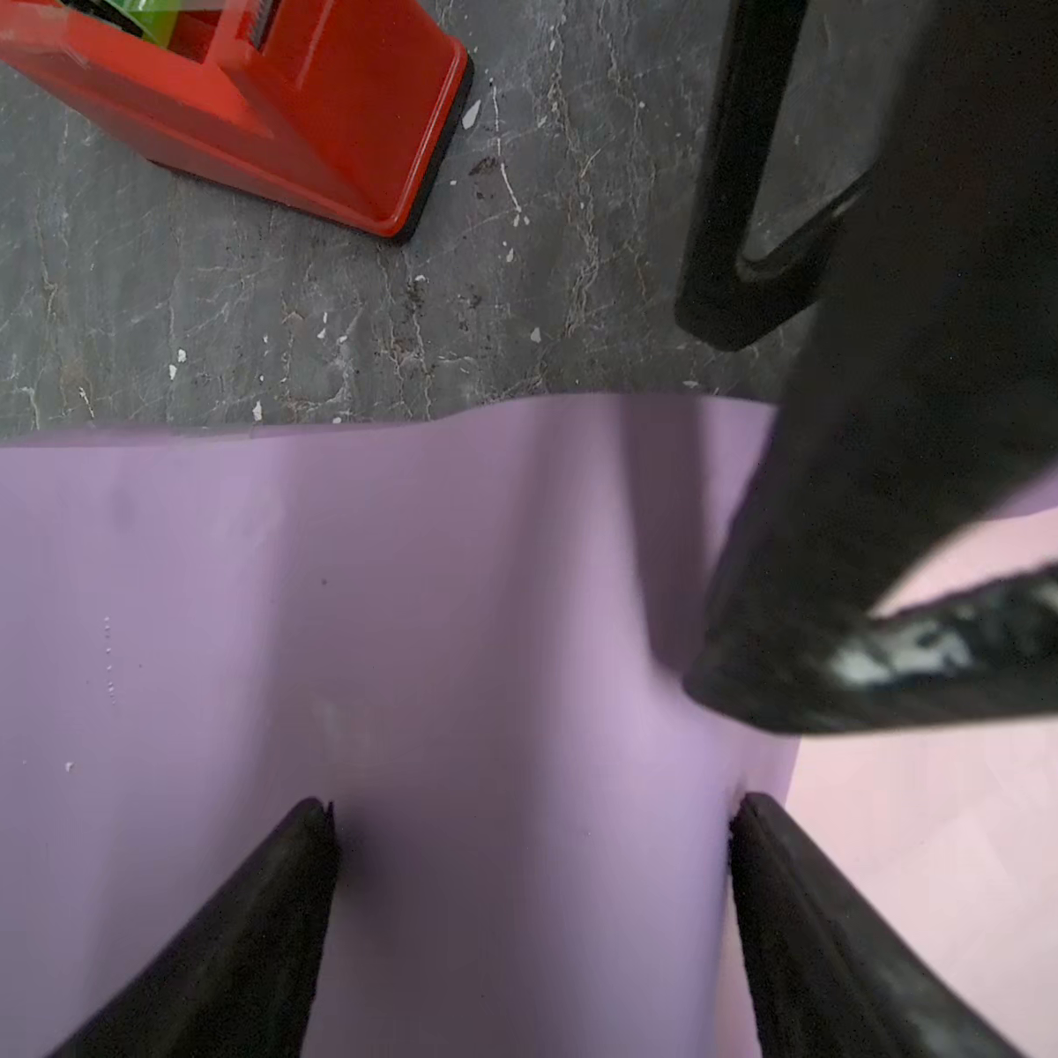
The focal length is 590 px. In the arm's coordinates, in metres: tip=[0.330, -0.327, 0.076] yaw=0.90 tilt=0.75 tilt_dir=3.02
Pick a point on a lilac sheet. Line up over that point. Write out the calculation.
Lilac sheet: pixel (167, 637)
Spot straight below the gripper: (638, 753)
Error right in the picture ~ -0.072 m
Error up in the picture ~ 0.030 m
Picture right, in the arm's axes = (cos(yaw), sin(yaw)) = (cos(0.90), sin(0.90)) = (0.622, 0.783)
Picture up, in the arm's axes = (-sin(yaw), cos(yaw)) = (-0.783, 0.622)
Move = error right * picture right + error up * picture up = -0.072 * (0.622, 0.783) + 0.030 * (-0.783, 0.622) = (-0.068, -0.038) m
Goal = tip + move = (0.330, -0.327) + (-0.068, -0.038) = (0.262, -0.365) m
Distance to move = sqrt((-0.068)**2 + (-0.038)**2) = 0.078 m
Lined up already (within 0.02 m)? 0.078 >= 0.02, so no
